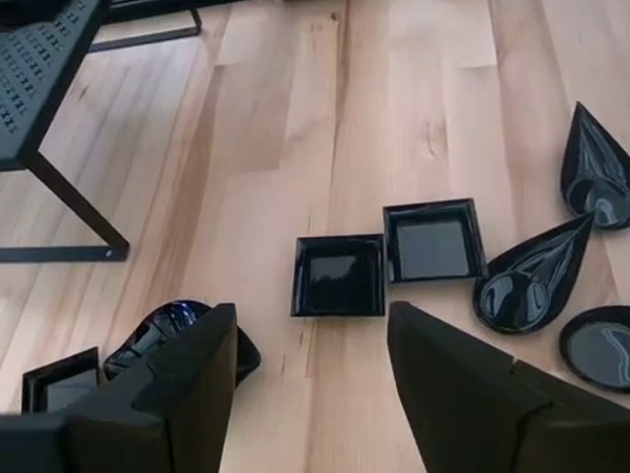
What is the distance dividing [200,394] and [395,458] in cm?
22.9

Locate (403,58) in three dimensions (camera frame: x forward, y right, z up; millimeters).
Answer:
(445, 82, 167)

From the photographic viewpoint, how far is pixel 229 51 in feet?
1.666

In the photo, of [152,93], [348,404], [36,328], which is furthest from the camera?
[152,93]

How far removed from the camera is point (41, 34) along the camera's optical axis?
0.339 meters

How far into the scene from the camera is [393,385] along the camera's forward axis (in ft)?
0.944

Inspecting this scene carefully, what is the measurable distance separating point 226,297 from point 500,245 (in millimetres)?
198

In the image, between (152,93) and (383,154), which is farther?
(152,93)

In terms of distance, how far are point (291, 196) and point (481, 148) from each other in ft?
0.504

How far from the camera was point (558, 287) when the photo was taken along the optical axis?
0.292m

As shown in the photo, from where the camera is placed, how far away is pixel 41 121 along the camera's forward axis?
28.2cm

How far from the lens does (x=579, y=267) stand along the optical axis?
293 mm

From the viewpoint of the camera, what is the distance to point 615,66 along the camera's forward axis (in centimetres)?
39.3

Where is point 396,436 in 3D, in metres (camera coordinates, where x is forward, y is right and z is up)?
(0.272, 0.047, -0.118)

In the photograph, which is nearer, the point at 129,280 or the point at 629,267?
the point at 629,267

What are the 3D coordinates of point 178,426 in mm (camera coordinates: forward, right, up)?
(60, -19, -26)

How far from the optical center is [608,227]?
12.37 inches

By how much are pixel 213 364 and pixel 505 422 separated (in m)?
0.046

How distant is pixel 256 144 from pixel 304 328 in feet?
0.614

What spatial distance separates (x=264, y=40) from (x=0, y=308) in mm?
377

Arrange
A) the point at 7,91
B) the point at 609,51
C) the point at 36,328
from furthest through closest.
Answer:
the point at 609,51
the point at 36,328
the point at 7,91

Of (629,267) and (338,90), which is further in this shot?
(338,90)

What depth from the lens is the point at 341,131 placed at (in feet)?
1.346
